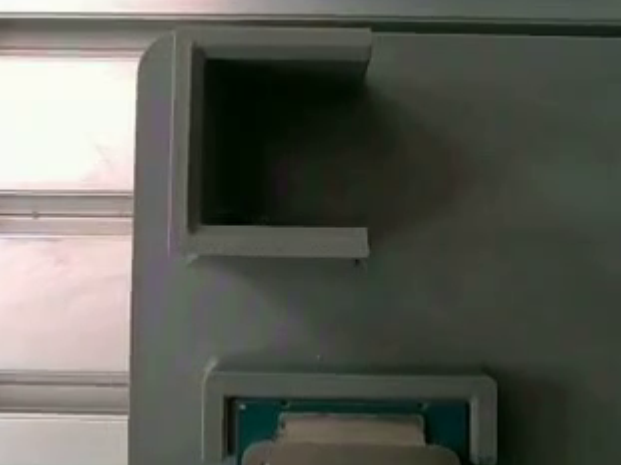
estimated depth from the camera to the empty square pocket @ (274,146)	17 cm
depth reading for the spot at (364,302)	17 cm
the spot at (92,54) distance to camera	18 cm
